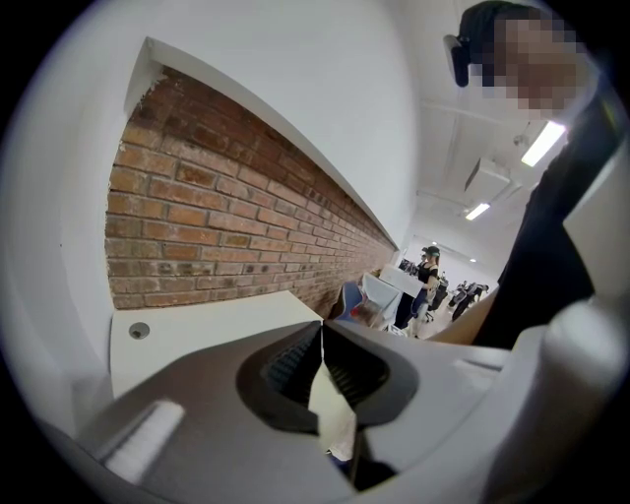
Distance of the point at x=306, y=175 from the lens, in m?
Roughly 0.639 metres.
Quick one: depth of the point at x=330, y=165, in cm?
That's 54.1 centimetres.
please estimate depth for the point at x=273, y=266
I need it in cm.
Approximately 71.2 centimetres.
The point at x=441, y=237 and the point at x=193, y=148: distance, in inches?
Best guess: 203.6 inches.
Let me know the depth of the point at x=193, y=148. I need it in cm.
The depth is 28.6 centimetres.
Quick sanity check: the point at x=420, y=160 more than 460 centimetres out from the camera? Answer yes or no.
no
